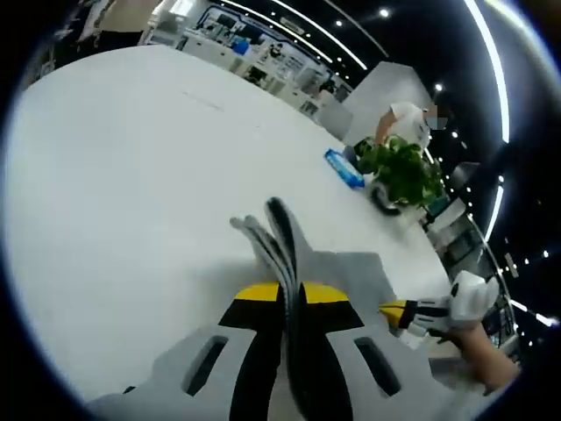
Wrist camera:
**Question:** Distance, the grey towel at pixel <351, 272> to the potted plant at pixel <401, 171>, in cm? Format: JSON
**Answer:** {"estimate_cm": 47.3}

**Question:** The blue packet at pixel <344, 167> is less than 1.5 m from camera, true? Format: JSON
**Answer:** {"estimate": true}

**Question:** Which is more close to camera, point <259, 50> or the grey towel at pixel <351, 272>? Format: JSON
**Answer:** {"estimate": "grey towel at pixel <351, 272>"}

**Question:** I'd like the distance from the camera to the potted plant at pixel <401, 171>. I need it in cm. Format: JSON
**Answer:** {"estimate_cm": 57.6}

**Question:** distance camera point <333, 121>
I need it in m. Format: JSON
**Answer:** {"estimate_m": 2.485}

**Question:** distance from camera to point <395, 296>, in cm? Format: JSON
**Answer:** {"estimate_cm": 33.9}

